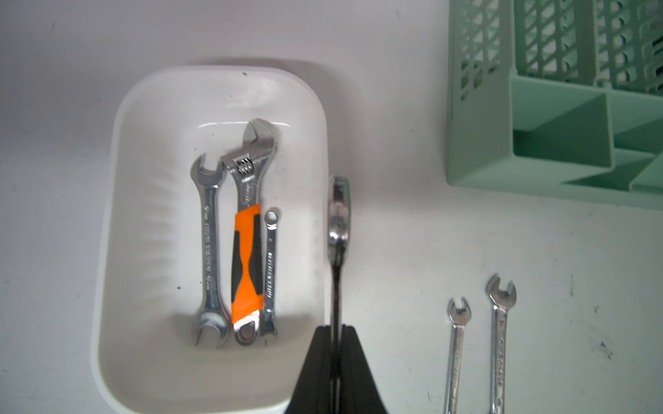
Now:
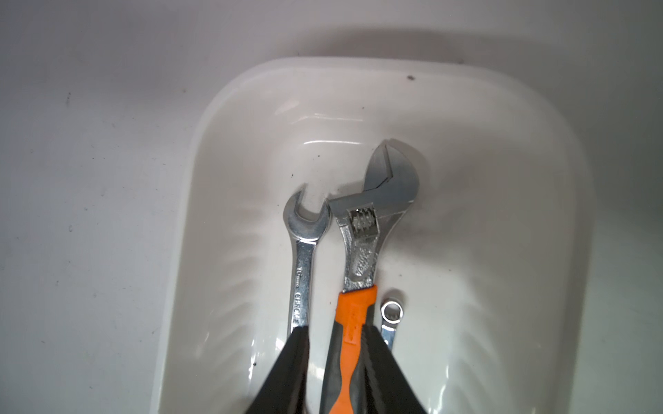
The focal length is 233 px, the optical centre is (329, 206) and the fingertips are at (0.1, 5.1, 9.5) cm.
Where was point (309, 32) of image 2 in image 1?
[195, 57]
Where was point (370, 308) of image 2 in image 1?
[256, 217]
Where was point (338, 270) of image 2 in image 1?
[234, 203]
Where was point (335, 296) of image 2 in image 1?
[233, 218]
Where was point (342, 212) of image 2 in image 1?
[230, 161]
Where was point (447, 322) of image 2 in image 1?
[305, 218]
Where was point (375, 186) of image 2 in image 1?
[249, 144]
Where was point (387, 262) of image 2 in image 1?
[265, 192]
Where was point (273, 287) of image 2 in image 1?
[187, 228]
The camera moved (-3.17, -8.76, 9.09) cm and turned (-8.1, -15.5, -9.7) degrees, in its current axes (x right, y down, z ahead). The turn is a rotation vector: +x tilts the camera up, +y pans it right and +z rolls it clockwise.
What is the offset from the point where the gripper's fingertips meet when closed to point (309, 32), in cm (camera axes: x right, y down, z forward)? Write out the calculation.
Same point in image 1: (195, 57)
Lens distortion: small, but non-square pixels can throw off triangulation
Estimated depth: about 16.7 cm
Right of the camera: about -1.5 cm
Down from the camera: about -11.6 cm
From the fingertips = (right, down, depth) - fingertips = (-1.5, -11.6, 16.7) - (0.1, 5.1, 9.5) = (-1.6, -16.7, 7.2) cm
Is that point where the fingertips would close? no
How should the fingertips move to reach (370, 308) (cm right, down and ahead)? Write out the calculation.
Same point in image 1: (256, 217)
Lens distortion: small
Corrected for the turn = (256, 217) rotated by (8.1, 15.5, 9.7) degrees = (323, 177)
Disparity in y = 177 - 308 = -131 px
Pixels from centre = 177 - 206 = -29 px
Depth = (focal length * move down - pixels from centre * move ahead) / disparity = (233 * (-8.76) - (-29) * 9.09) / (-131) = (-2041.08 - (-263.61)) / (-131) = -1777.47 / (-131) = 13.6 cm
Right of the camera: about 2.4 cm
Down from the camera: about 5.6 cm
From the fingertips = (right, down, depth) - fingertips = (2.4, 5.6, 13.6) - (0.1, 5.1, 9.5) = (2.3, 0.5, 4.1) cm
Is that point where the fingertips would close? no
